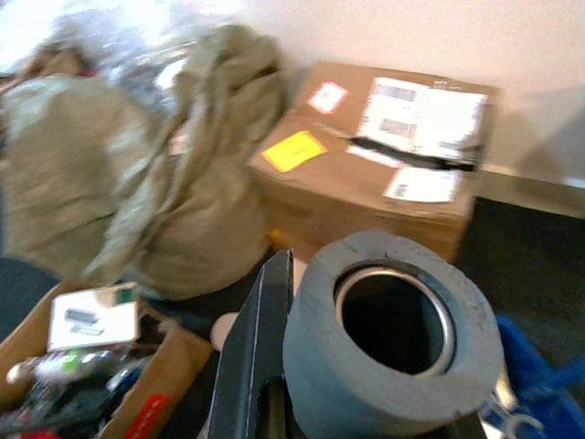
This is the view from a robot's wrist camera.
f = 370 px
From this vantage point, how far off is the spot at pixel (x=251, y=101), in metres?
0.725 metres.
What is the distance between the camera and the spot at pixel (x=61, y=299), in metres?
0.767 metres.
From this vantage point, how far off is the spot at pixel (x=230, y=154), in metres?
0.694 metres.
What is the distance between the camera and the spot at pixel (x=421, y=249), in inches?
2.8 inches.
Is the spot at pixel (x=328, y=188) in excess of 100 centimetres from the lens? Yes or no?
No.
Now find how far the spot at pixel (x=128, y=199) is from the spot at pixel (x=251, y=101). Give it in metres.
0.294 metres.
